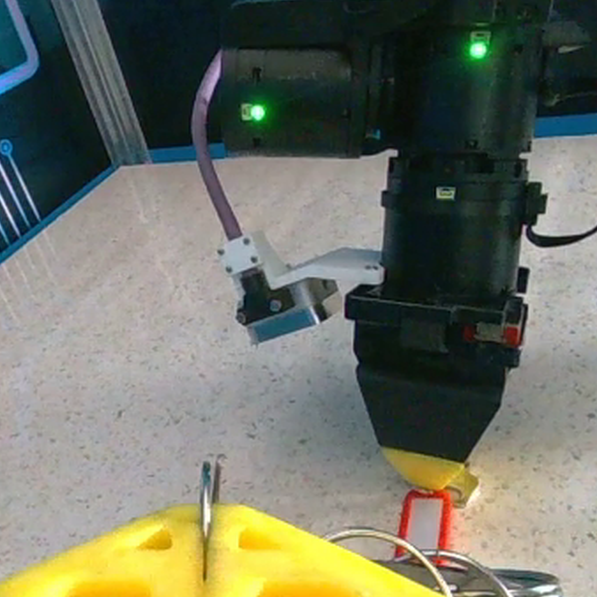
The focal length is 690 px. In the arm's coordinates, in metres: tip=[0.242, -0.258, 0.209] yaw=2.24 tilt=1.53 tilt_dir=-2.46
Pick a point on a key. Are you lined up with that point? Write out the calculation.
Key: pixel (421, 518)
Going straight down, the gripper lands: below the picture
Error right in the picture ≈ 0.047 m
Error up in the picture ≈ 0.161 m
Picture right, in the arm's axes = (cos(yaw), sin(yaw)) = (cos(2.24), sin(2.24)) = (-0.620, 0.784)
Picture up, in the arm's axes = (-sin(yaw), cos(yaw)) = (-0.784, -0.620)
Move = error right · picture right + error up · picture up = 0.047 · (-0.620, 0.784) + 0.161 · (-0.784, -0.620) = (-0.155, -0.063) m
Target = tip + move = (0.242, -0.258) + (-0.155, -0.063) = (0.087, -0.321) m
Distance to move = √((-0.155)² + (-0.063)²) = 0.167 m
Lined up (within 0.02 m)? 0.167 ≥ 0.02, so no
